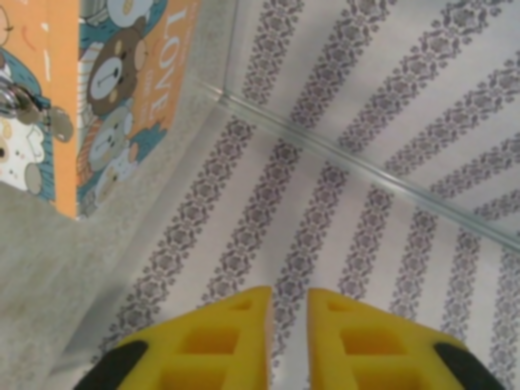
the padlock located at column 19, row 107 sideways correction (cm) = 13.7 to the left
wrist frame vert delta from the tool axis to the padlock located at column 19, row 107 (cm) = 2.3 up
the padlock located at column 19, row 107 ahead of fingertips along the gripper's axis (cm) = 10.6
